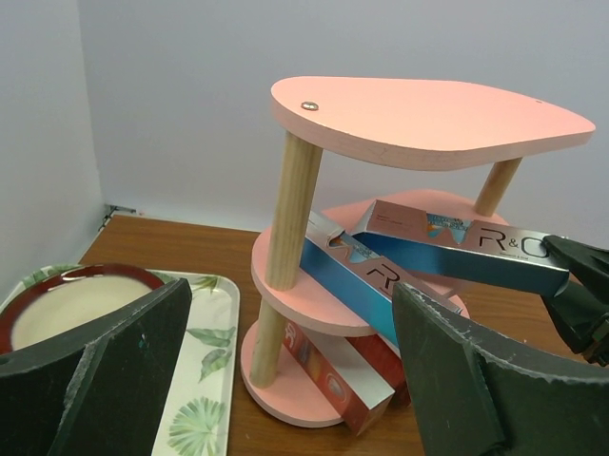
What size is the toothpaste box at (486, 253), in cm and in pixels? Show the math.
Physical size ≈ 19.3 cm
Opposite edges: (355, 227), (565, 269)
Apparent size = √((565 − 355)² + (269 − 227)²) = 214 px
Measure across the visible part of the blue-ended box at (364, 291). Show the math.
Physical size ≈ 5.7 cm
Opposite edges: (352, 310), (387, 259)
Apparent size = √((387 − 352)² + (310 − 259)²) = 62 px
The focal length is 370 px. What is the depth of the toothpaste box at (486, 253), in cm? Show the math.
Distance from the camera = focal length × physical size ÷ apparent size = 370 × 19.3 ÷ 214 = 33.4 cm
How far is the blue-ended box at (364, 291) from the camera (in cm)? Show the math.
Distance from the camera = focal length × physical size ÷ apparent size = 370 × 5.7 ÷ 62 = 34.0 cm
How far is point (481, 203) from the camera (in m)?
0.54
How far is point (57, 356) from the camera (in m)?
0.07
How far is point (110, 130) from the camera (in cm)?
66.2
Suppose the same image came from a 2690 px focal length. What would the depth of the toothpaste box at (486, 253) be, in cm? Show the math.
Distance from the camera = focal length × physical size ÷ apparent size = 2690 × 19.3 ÷ 214 = 242.6 cm
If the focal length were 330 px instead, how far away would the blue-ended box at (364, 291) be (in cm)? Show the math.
Distance from the camera = focal length × physical size ÷ apparent size = 330 × 5.7 ÷ 62 = 30.3 cm
